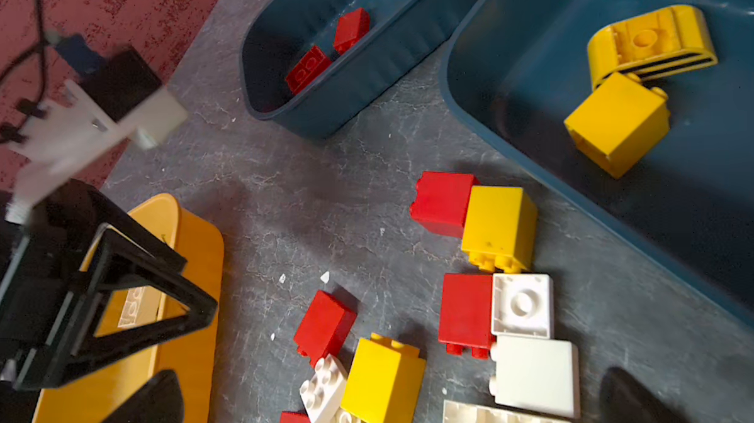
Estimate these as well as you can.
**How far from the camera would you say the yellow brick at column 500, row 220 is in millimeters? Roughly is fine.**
243

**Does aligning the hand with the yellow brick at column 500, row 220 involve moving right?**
Yes.

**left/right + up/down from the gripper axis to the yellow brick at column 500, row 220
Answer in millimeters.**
right: 71, down: 54

